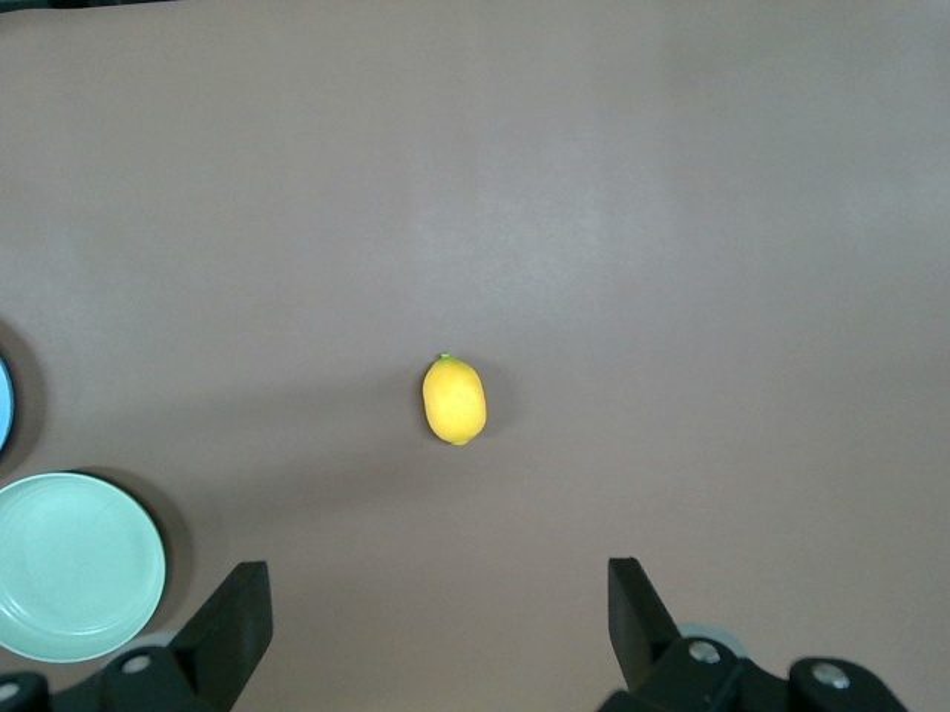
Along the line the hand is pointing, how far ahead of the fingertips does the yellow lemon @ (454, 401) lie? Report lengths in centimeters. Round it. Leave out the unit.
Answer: 38
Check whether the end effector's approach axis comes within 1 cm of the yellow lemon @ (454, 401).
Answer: No.
